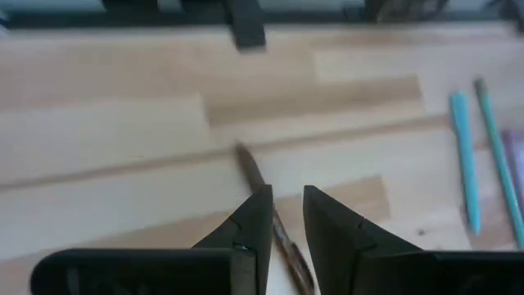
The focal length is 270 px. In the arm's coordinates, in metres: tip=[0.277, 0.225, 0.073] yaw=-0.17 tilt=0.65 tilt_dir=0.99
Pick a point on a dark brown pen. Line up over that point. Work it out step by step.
Dark brown pen: at (251, 170)
Spot straight below the gripper: (239, 201)
Gap right in the picture ~ 0.007 m
Gap up in the picture ~ 0.024 m
Picture right, in the arm's axes = (cos(yaw), sin(yaw)) = (cos(-0.17), sin(-0.17)) = (0.986, -0.169)
Picture up, in the arm's axes = (-sin(yaw), cos(yaw)) = (0.169, 0.986)
Move = gap right * picture right + gap up * picture up = 0.007 * (0.986, -0.169) + 0.024 * (0.169, 0.986) = (0.011, 0.022) m
New position = tip + move = (0.277, 0.225) + (0.011, 0.022) = (0.288, 0.247) m
Distance to move = sqrt(0.011**2 + 0.022**2) = 0.025 m
Lined up before the move (within 0.02 m)? 0.025 >= 0.02, so no
